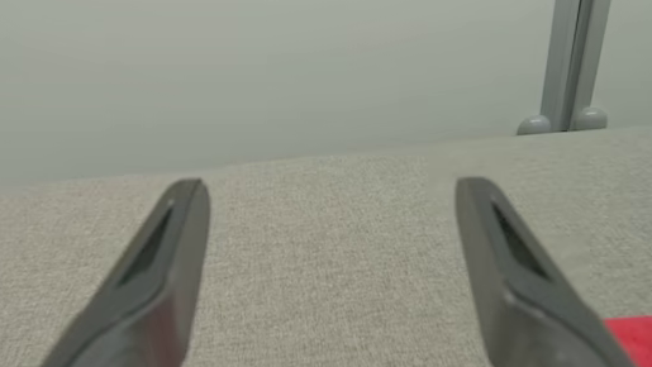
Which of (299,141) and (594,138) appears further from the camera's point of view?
(299,141)

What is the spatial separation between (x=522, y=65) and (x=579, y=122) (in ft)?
0.38

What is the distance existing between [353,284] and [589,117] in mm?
560

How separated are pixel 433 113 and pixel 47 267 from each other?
0.49 metres

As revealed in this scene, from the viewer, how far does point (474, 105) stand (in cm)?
71.1

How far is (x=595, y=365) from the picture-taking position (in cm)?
6.9

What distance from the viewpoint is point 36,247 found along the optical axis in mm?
336

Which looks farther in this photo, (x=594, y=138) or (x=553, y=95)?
(x=553, y=95)

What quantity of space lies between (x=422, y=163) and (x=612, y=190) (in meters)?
0.11

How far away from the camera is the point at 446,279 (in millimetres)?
281

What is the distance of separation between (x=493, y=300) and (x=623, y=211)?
271 millimetres

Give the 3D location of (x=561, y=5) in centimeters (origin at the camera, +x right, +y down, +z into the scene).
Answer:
(25.9, -19.5, 66.0)

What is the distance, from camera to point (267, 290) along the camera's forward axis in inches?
11.21

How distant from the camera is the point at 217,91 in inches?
26.47

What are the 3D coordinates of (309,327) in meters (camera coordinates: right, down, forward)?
(-0.006, 0.060, 0.262)

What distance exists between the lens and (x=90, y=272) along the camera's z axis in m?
0.31

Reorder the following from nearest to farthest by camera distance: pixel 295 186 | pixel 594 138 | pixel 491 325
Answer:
pixel 491 325 < pixel 295 186 < pixel 594 138

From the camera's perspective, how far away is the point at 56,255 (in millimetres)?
327

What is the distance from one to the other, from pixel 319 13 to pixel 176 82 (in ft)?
0.56

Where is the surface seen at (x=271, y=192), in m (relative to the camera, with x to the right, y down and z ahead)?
(-0.031, 0.006, 0.368)

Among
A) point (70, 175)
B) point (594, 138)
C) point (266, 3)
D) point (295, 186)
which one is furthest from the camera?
point (70, 175)

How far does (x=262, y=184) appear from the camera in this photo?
0.38 metres
